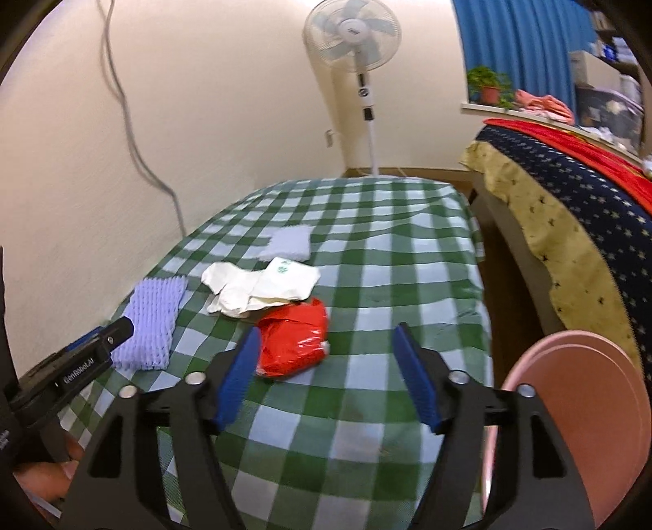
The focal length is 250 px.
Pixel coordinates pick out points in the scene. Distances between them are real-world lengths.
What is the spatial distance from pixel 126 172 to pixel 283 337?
0.361 m

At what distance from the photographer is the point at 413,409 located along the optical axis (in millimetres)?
144

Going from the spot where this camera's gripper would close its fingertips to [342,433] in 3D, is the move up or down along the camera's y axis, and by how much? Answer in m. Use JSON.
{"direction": "down", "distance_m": 0.075}

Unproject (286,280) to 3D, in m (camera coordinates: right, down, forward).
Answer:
(-0.042, 0.013, 0.266)

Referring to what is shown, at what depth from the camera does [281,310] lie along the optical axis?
0.221 m

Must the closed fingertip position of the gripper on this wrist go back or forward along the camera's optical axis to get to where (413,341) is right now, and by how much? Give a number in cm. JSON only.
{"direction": "back", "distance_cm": 3.4}

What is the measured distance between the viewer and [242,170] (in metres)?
0.579

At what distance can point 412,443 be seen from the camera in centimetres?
12.4

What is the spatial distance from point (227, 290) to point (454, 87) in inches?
59.89

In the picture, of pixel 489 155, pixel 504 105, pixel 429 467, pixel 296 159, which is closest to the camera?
pixel 429 467

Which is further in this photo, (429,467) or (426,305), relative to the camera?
(426,305)

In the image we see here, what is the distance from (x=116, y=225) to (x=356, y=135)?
1.391 m

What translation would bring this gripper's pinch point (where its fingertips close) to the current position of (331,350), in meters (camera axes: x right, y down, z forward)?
(0.004, 0.034, 0.075)

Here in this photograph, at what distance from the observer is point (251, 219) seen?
0.447 m

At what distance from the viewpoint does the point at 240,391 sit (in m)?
0.082

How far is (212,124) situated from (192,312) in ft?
1.395

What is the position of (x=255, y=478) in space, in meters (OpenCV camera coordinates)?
(-0.047, 0.141, 0.119)

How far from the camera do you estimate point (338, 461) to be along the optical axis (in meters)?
0.125

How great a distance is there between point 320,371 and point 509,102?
185.2cm

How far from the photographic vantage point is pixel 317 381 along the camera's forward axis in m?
0.182

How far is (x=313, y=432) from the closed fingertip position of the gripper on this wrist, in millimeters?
80

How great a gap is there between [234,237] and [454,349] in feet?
1.178

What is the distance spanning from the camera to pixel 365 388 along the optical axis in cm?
16.9

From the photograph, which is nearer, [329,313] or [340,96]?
[329,313]

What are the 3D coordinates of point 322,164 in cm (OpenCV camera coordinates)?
(-1.6, -49.1, 111.6)

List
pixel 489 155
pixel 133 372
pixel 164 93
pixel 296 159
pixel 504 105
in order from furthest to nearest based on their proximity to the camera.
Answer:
pixel 504 105 → pixel 296 159 → pixel 489 155 → pixel 164 93 → pixel 133 372

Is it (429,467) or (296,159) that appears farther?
(296,159)
